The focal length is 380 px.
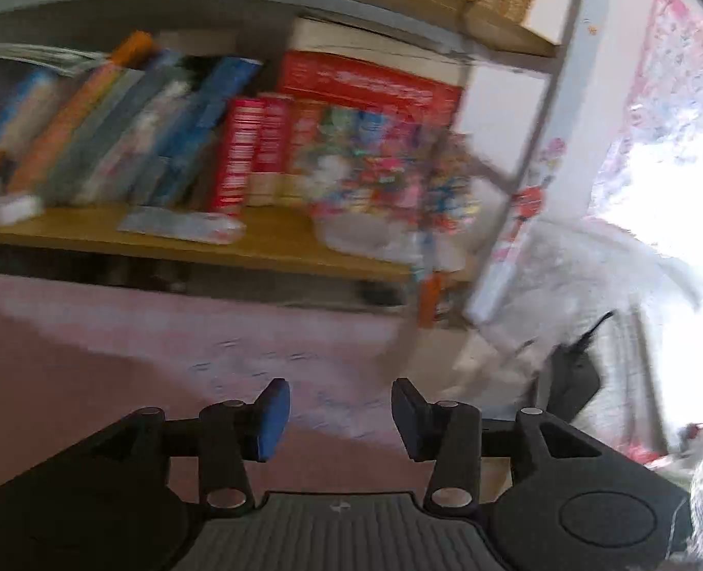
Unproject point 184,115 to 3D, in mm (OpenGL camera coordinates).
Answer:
(-169, 175, -339)

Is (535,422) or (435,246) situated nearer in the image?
(535,422)

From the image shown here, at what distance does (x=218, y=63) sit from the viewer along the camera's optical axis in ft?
1.073

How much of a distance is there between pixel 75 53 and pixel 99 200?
0.173 m

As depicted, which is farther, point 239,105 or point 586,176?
point 586,176

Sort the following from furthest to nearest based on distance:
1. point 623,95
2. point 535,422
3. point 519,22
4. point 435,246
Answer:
1. point 623,95
2. point 435,246
3. point 519,22
4. point 535,422

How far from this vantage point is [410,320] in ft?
0.973

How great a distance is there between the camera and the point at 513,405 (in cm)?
26.2

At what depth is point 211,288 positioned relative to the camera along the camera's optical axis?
430 millimetres

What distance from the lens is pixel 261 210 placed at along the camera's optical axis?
448mm

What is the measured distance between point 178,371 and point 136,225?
175 millimetres

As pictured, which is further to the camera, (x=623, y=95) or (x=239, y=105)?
(x=623, y=95)

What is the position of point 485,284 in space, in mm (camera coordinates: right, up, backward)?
(147, 2, -405)

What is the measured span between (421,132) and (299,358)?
256 millimetres

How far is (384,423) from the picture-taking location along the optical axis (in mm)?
283

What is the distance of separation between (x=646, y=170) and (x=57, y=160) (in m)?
1.080

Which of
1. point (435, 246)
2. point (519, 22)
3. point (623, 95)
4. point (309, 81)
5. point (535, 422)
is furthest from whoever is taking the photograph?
point (623, 95)

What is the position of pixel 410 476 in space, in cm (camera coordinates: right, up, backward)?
(4.2, -13.2, -24.1)

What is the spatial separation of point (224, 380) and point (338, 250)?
19.2 cm

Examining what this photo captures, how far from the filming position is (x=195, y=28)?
1.086 feet

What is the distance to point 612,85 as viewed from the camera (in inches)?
23.12

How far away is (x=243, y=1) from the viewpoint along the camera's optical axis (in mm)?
344

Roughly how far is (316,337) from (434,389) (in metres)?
0.116
